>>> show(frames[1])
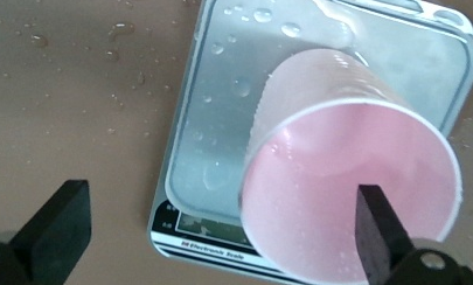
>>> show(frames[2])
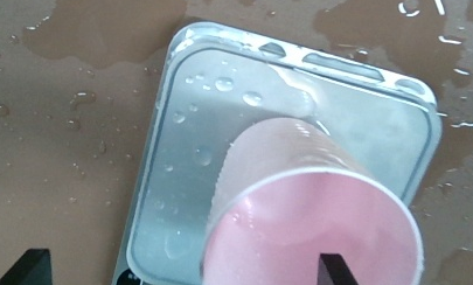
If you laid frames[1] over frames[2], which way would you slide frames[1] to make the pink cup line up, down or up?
Down
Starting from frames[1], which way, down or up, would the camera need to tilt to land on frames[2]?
Up
